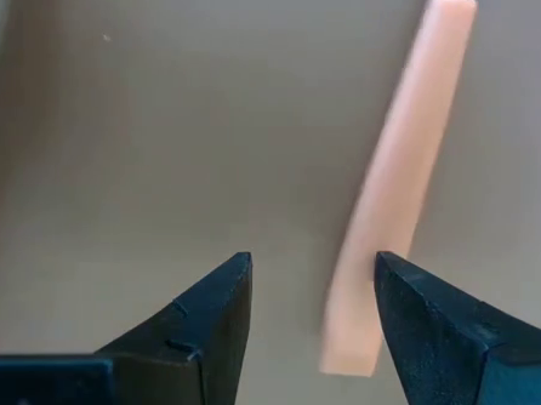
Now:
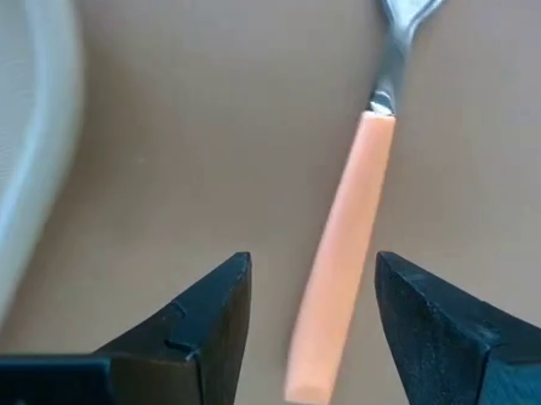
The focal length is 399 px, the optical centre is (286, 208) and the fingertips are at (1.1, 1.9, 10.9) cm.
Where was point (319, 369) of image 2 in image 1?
[359, 336]
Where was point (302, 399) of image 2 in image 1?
[341, 370]
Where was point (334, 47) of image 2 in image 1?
out of view
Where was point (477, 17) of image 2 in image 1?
out of view
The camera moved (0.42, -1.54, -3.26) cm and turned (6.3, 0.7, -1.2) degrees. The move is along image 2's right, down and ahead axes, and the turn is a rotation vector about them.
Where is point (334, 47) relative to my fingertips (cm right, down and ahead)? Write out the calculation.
In image 1: out of view, so can't triangulate
Depth by eye ≈ 12.9 cm
Right of the camera = (x − centre x) × depth / focal length = (334 − 286) × 12.9 / 399 = 1.6 cm
Down from the camera = (y − centre y) × depth / focal length = (47 − 208) × 12.9 / 399 = -5.2 cm
Offset = (right, down, depth) − fingertips = (1.6, -5.2, 12.9) − (1.1, 1.9, 10.9) = (0.5, -7.1, 2.0) cm
If I closed now, would that point be between the fingertips? no
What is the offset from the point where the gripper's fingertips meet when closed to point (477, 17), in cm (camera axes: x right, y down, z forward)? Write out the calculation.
In image 1: out of view, so can't triangulate
Depth by eye ≈ 12.7 cm
Right of the camera ≈ 6.2 cm
Down from the camera ≈ -6.2 cm
Offset = (right, down, depth) − fingertips = (6.2, -6.2, 12.7) − (1.1, 1.9, 10.9) = (5.1, -8.1, 1.8) cm
If I closed now, would that point be between the fingertips? no
